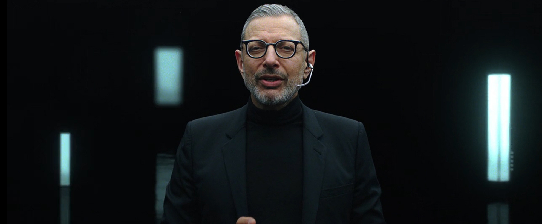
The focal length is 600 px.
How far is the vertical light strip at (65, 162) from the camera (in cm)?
439.5
